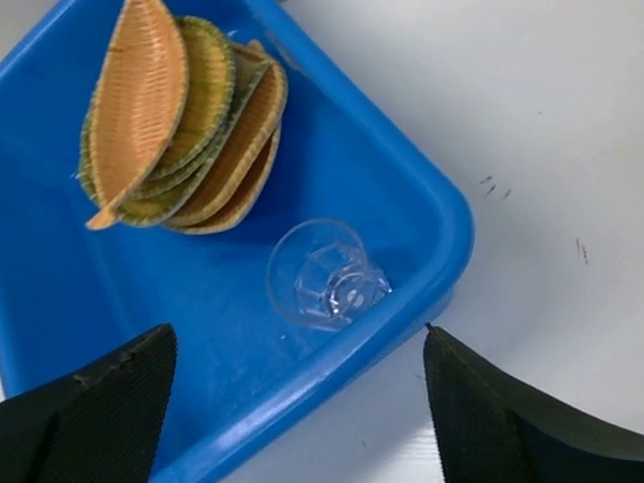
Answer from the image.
Question: Checking: how far is the surface at 592,115 from my camera right now? Give it in meters. Digits only.
Answer: 0.444

Question: Is the surface at 85,107 more in the foreground than the surface at 85,339?
Answer: No.

Question: Order the surface at 464,221 and the surface at 543,141 by distance to the camera: which is closest?
Answer: surface at 464,221

Question: Find the depth of the surface at 180,442. Give it in meters. Digits only.
Answer: 0.502

Question: Can you tell how far the surface at 251,78 is from the camera? Give it in meters. Digits only.
Answer: 0.528

Question: Estimate how far the surface at 592,115 lies from the surface at 85,107 in the physical scene. Give it in meters. Digits only.
Answer: 0.549

